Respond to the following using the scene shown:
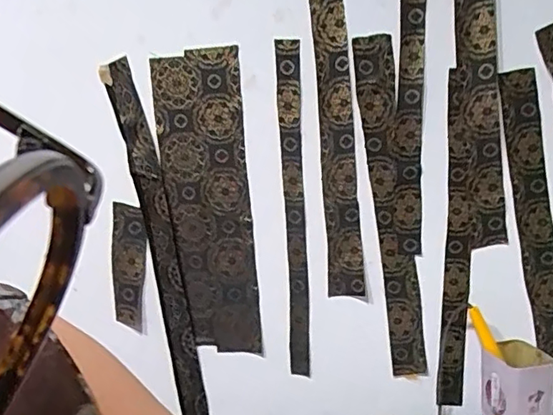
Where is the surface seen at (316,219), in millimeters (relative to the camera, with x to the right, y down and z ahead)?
(53, 16, 719)

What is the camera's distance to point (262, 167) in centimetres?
71.6

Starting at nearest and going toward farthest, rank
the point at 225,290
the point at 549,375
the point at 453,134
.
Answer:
the point at 549,375
the point at 453,134
the point at 225,290

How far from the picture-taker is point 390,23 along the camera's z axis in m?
0.671

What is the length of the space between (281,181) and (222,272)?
15.0 cm

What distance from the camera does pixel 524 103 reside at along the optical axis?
662mm

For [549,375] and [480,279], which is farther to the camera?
[480,279]

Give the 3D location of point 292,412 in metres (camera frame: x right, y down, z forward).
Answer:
(0.022, 0.286, 0.764)

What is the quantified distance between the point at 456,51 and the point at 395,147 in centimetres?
13.8

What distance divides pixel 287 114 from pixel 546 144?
0.323 m

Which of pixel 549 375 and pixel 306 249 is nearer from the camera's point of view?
pixel 549 375

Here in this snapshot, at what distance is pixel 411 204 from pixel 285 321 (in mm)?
234

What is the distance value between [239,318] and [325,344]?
124 mm

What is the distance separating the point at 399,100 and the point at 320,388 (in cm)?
40.4

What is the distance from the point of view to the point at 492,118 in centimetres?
67.0

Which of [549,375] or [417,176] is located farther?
[417,176]

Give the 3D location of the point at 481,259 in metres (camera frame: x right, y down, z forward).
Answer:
(0.271, 0.069, 0.715)

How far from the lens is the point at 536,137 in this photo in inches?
26.34

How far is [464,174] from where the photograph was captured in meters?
0.686

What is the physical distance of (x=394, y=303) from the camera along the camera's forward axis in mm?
730

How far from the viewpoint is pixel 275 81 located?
69.6 cm

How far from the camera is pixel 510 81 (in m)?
0.660

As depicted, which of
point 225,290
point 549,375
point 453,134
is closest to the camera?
point 549,375
